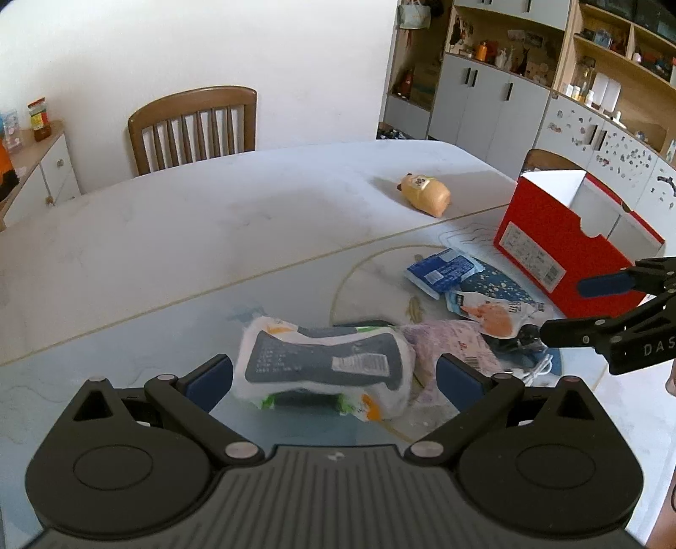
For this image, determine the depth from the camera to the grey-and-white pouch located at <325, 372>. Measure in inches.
6.7in
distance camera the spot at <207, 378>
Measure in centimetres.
10.7cm
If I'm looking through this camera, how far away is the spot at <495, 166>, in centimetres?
206.5cm
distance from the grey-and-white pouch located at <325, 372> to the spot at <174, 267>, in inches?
8.7in
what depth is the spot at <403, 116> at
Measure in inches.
107.1in
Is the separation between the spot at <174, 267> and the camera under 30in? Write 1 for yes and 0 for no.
1
